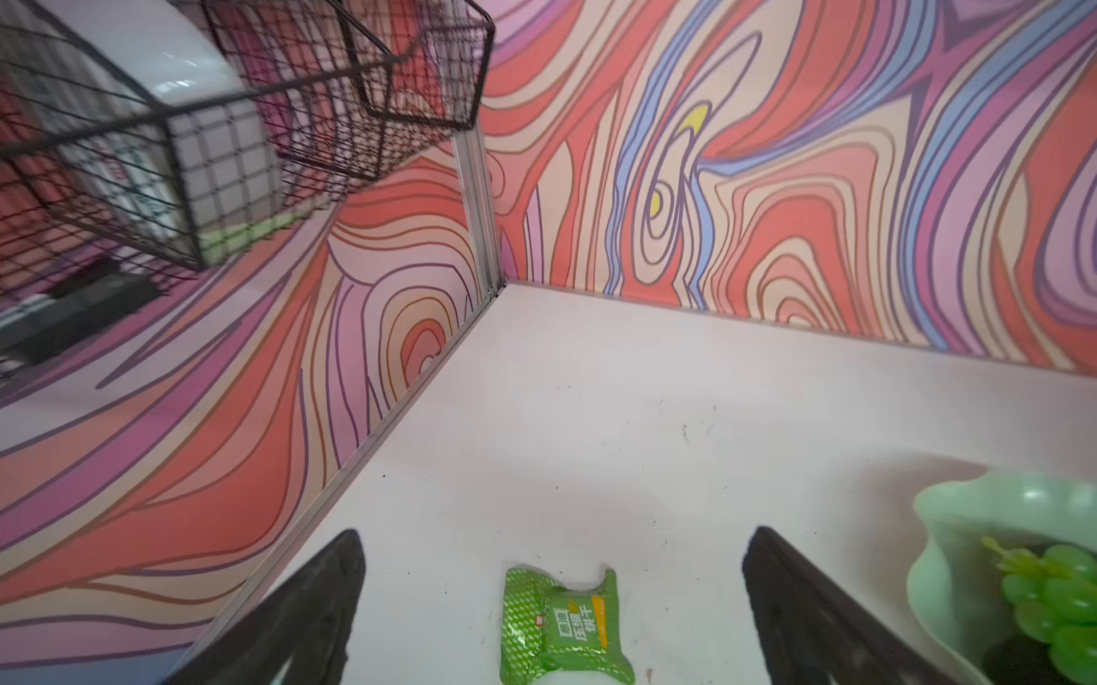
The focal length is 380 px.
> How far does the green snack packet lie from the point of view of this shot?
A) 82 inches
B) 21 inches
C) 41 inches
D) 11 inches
D)
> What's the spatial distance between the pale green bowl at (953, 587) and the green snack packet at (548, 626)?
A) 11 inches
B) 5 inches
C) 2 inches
A)
